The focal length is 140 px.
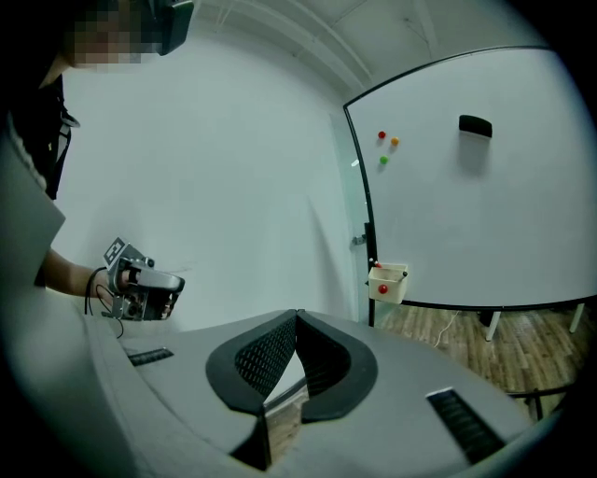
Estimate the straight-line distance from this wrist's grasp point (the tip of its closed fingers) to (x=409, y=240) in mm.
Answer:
502

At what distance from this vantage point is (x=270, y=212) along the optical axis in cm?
74.1

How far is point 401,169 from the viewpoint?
402 mm

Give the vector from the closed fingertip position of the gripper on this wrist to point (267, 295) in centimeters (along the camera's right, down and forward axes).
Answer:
(-15.3, 24.4, 58.4)

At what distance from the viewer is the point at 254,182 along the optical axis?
2.253ft

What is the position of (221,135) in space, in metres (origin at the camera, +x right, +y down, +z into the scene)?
(-0.389, -0.518, 0.573)

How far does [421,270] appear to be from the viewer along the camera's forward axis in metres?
0.389

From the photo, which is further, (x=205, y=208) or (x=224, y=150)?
(x=224, y=150)

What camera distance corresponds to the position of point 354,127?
496 mm

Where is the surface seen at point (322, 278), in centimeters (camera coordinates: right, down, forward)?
(17.1, 29.1, 97.6)

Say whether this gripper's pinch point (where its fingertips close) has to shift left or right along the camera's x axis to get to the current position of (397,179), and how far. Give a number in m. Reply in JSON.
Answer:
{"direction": "right", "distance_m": 0.360}

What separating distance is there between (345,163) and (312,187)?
588 mm

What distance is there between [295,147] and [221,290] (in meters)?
0.981

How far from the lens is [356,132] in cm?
49.6

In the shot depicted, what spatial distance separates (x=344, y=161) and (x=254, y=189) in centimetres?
102.9

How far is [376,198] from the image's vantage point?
490mm

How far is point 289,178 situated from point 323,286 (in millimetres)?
767

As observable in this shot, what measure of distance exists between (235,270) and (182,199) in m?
0.380

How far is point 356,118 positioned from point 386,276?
26.11 inches

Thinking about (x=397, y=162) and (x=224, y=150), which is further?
(x=224, y=150)

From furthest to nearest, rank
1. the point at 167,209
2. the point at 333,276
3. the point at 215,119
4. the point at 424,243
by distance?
the point at 333,276 → the point at 215,119 → the point at 167,209 → the point at 424,243

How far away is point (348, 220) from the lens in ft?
4.137

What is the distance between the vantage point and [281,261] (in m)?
0.764

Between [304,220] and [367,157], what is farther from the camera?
[304,220]

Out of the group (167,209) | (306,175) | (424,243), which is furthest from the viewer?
(306,175)

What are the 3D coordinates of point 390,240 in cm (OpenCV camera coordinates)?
(34.2, 0.9, 47.0)

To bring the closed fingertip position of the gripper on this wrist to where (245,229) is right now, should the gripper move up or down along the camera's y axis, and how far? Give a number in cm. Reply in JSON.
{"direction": "up", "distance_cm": 9.4}
